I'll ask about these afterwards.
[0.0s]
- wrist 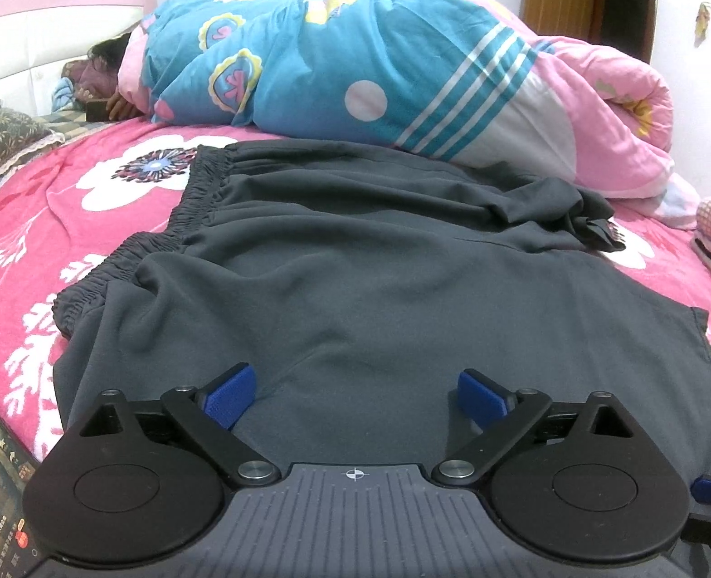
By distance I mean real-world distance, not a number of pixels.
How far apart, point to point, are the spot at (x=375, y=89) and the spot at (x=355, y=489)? about 17.2 inches
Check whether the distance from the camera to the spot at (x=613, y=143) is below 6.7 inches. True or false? false
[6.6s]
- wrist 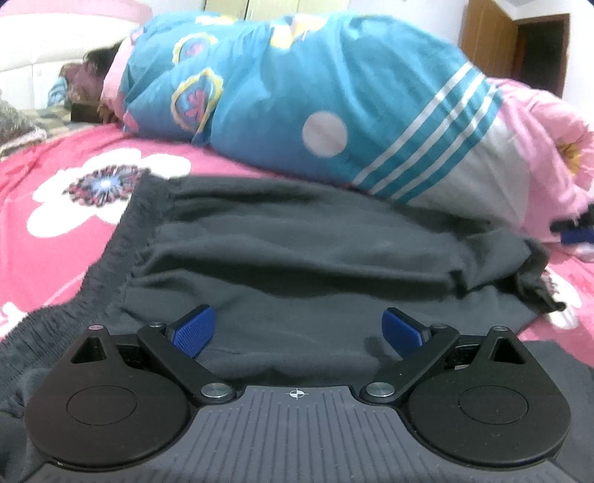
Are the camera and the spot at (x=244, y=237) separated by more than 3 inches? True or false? true
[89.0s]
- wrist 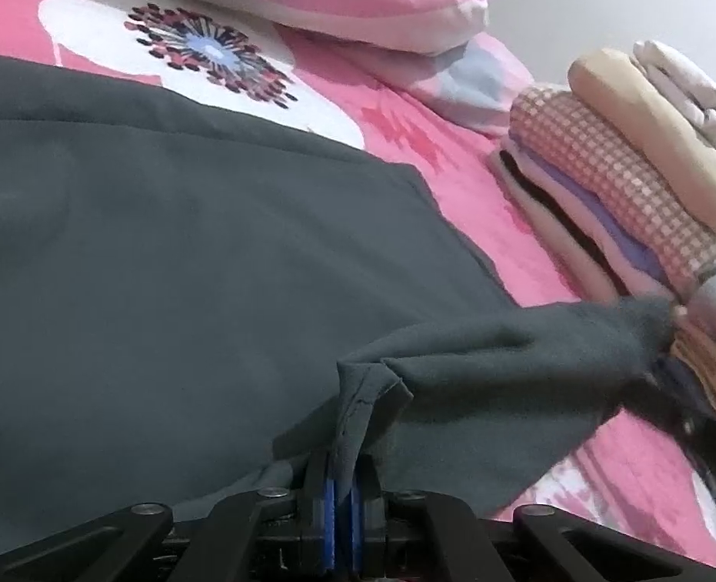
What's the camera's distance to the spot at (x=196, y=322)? about 6.7 inches
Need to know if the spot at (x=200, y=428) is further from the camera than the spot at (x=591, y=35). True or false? false
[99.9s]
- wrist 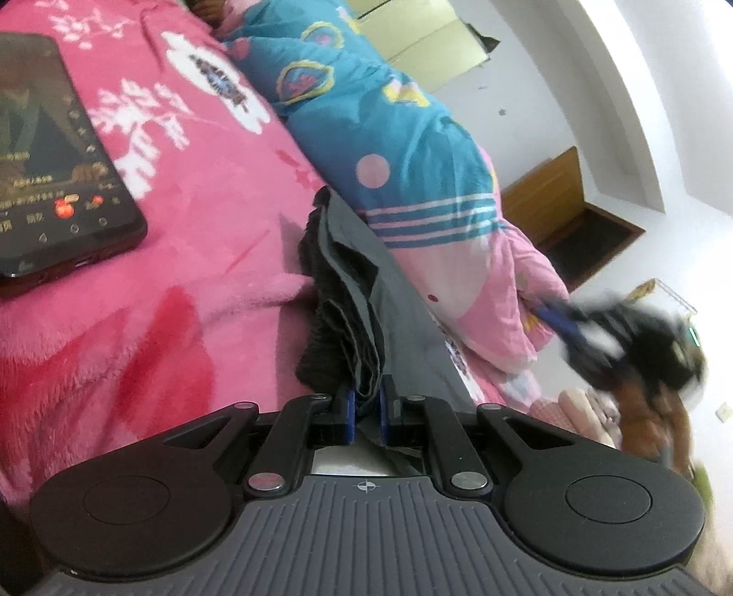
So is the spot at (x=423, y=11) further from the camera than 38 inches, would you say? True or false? true
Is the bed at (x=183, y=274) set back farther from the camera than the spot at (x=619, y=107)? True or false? false
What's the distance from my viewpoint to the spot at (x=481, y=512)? about 2.0 inches
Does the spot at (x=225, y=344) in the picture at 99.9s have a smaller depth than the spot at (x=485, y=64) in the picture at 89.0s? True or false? true
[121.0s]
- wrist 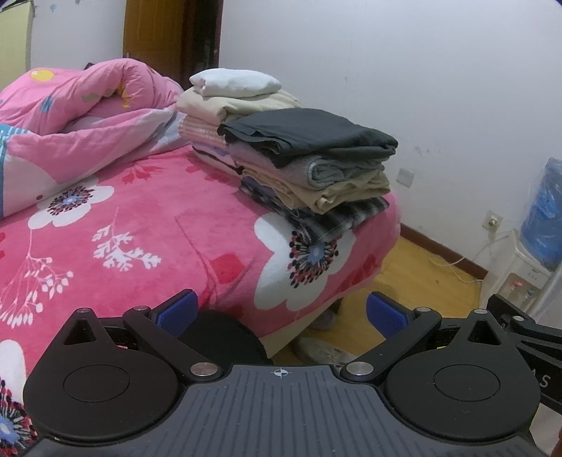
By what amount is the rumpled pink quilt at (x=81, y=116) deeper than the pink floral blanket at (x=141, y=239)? about 7.2 inches
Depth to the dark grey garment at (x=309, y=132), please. about 14.2 inches
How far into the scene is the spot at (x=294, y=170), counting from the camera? about 13.8 inches
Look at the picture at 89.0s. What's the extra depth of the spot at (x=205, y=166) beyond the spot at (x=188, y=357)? about 2.8 inches
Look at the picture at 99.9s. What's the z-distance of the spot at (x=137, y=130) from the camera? about 5.5 inches
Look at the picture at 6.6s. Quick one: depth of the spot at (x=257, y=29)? about 14.7 inches
